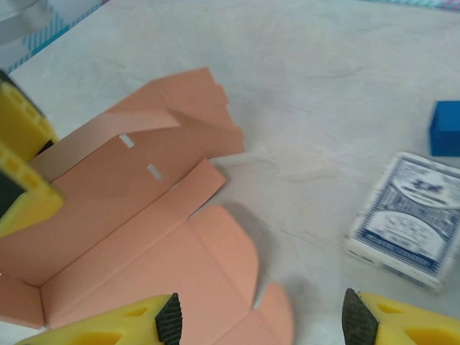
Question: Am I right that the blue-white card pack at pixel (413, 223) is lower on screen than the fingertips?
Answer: No.

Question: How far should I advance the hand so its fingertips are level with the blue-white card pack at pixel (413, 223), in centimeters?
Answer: Projected onto the approach axis, the distance from the fingertips to the blue-white card pack at pixel (413, 223) comes to 11.6 cm.

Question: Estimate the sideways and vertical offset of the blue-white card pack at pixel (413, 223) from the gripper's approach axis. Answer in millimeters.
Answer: The alignment correction needed for the blue-white card pack at pixel (413, 223) in the gripper frame is 104 mm right and 43 mm down.

